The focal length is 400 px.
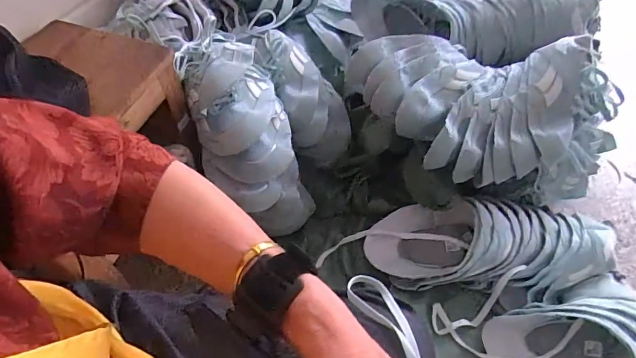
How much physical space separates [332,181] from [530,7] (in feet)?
1.657

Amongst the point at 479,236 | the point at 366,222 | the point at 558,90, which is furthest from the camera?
the point at 366,222

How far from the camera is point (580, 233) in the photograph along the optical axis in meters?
0.759

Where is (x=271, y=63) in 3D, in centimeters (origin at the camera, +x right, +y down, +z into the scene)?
(-9.2, -22.7, 78.2)

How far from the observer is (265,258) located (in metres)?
0.255

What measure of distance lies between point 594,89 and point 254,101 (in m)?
0.555

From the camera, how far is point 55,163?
0.248m

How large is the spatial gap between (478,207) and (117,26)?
0.745 m

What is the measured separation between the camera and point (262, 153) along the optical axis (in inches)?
25.75

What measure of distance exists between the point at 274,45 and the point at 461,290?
60.6 cm

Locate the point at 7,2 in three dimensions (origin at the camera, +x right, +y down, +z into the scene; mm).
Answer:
(-695, -393, 893)

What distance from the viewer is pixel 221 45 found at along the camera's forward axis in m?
0.739

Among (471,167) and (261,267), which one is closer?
(261,267)

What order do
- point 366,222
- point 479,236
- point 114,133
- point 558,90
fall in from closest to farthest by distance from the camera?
point 114,133 < point 558,90 < point 479,236 < point 366,222

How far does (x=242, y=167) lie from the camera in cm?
66.0

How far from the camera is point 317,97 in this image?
0.780 meters

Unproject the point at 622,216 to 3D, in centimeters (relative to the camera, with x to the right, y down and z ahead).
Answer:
(71.0, 8.7, 93.2)

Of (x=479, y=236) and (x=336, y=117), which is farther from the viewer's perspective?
(x=336, y=117)

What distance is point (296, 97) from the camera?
2.497 feet

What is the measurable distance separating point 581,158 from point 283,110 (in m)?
0.566

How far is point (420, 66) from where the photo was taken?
26.45 inches

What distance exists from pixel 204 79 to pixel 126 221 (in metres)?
0.457

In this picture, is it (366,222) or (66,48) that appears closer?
(66,48)
